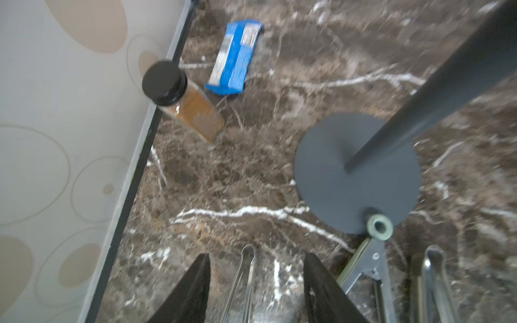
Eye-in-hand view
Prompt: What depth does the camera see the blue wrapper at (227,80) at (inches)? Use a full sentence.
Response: Relative to the camera, the blue wrapper at (227,80) sits at a depth of 10.8in.

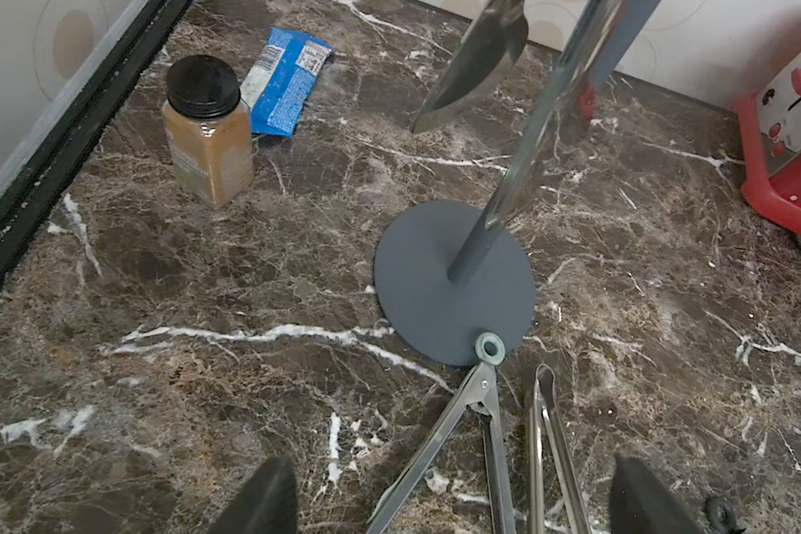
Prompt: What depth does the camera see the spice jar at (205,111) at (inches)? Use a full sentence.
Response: Relative to the camera, the spice jar at (205,111) sits at a depth of 12.4in.

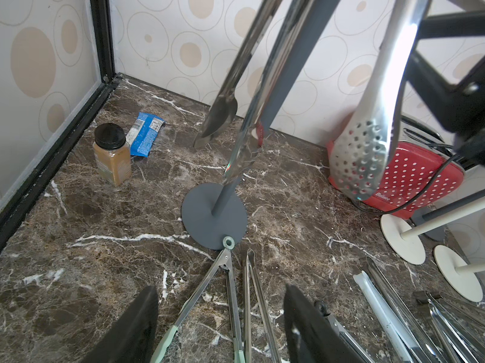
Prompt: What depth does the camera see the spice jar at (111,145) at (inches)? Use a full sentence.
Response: Relative to the camera, the spice jar at (111,145) sits at a depth of 12.2in.

